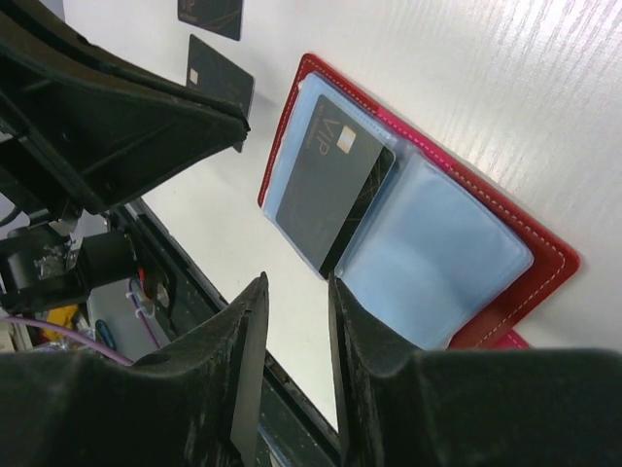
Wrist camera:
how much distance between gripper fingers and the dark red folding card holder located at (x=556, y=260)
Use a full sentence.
The gap from the gripper tips to the dark red folding card holder located at (x=556, y=260) is around 9.3 cm.
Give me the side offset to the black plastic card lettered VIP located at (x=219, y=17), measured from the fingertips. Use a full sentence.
In the left-right direction, the black plastic card lettered VIP located at (x=219, y=17) is displaced from the claw by 5.5 cm to the left.
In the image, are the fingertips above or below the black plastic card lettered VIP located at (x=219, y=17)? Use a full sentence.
In the image, the fingertips are below the black plastic card lettered VIP located at (x=219, y=17).
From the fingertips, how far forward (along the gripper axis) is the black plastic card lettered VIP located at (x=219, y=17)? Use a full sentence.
Along the gripper's pointing direction, the black plastic card lettered VIP located at (x=219, y=17) lies ahead of the fingertips by 18.9 cm.
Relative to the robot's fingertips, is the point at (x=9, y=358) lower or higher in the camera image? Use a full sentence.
In the camera image, the point at (x=9, y=358) appears lower than the robot's fingertips.
